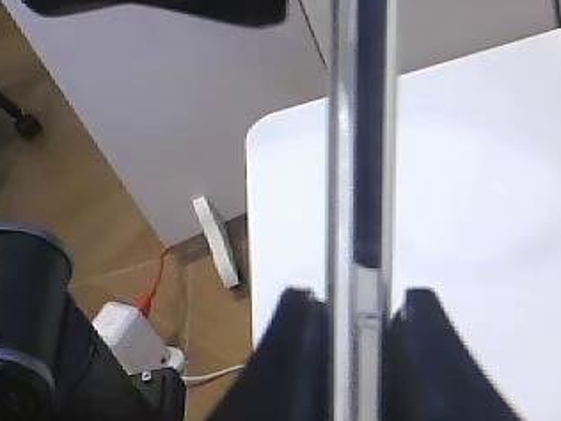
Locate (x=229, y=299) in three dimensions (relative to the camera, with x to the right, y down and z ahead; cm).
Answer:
(-9.6, 17.0, 172.4)

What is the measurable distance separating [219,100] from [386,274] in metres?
1.45

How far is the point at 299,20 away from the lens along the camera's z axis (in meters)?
1.43

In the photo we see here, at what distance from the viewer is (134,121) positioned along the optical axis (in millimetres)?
1572

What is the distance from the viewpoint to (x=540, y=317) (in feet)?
1.83

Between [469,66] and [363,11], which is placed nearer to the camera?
[363,11]

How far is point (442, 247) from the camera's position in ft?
2.05

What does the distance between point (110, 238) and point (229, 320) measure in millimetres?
429

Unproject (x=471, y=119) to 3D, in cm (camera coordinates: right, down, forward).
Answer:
(15.8, -7.4, 70.6)

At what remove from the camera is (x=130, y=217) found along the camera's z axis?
6.572 ft

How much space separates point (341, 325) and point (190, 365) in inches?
61.47

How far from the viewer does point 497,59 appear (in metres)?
0.75

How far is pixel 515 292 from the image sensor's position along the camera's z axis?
578 millimetres

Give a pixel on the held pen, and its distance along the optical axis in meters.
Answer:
[363, 183], 0.112 meters

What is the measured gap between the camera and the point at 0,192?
7.380ft

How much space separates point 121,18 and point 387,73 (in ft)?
4.44

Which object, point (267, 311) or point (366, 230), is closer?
point (366, 230)
